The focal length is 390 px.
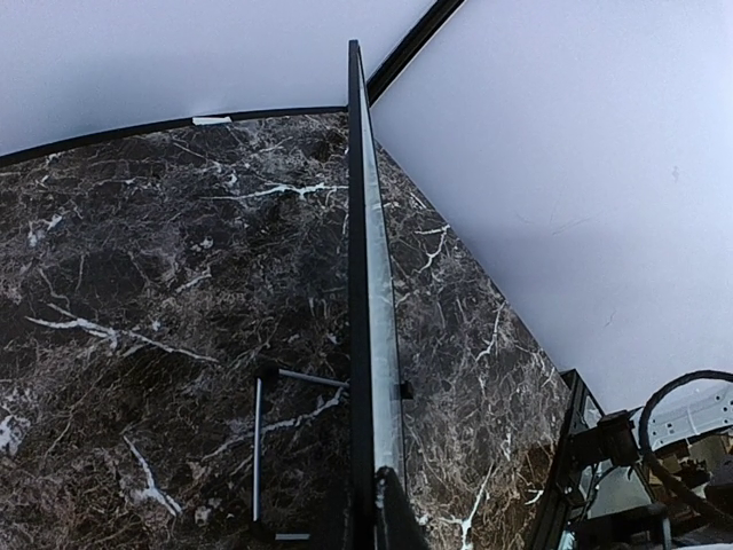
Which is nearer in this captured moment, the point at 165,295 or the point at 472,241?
the point at 165,295

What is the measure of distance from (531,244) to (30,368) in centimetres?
77.3

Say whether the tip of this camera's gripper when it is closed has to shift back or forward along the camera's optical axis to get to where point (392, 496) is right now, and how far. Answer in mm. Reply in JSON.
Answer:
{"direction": "back", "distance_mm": 17}

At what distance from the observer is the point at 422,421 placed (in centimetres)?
42.2

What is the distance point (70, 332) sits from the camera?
0.25 m

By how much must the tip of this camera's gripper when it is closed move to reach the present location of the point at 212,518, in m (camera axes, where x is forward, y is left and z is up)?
(0.154, 0.112, -0.130)

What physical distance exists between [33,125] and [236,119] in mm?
285

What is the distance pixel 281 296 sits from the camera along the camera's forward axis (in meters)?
0.40

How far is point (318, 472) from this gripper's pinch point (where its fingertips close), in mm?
260

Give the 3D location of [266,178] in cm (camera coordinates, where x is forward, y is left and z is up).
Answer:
(48.6, 11.6, 12.6)

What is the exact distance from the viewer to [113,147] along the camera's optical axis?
365 millimetres

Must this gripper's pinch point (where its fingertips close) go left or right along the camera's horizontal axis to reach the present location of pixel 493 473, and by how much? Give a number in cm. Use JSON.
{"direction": "right", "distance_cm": 17.2}

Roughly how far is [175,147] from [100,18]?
18.5 centimetres

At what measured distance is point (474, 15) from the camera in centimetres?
59.8

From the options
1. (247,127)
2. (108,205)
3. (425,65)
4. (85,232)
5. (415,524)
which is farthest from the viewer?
(425,65)

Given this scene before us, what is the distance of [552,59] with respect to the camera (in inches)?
21.85

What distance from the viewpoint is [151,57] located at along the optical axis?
35.2 cm

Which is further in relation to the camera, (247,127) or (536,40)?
(536,40)

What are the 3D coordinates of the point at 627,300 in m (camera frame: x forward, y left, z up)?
(0.626, -0.516, -0.046)

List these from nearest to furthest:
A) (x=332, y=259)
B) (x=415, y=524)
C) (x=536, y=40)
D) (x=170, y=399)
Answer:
(x=415, y=524), (x=170, y=399), (x=332, y=259), (x=536, y=40)

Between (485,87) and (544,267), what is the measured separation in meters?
0.36

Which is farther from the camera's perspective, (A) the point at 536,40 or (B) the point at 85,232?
(A) the point at 536,40

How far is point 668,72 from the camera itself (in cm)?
44.5

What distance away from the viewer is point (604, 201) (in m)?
0.60

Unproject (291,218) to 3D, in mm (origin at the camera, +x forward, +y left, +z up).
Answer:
(474, 79, 71)

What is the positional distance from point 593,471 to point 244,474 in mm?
620

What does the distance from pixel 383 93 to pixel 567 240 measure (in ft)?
1.56
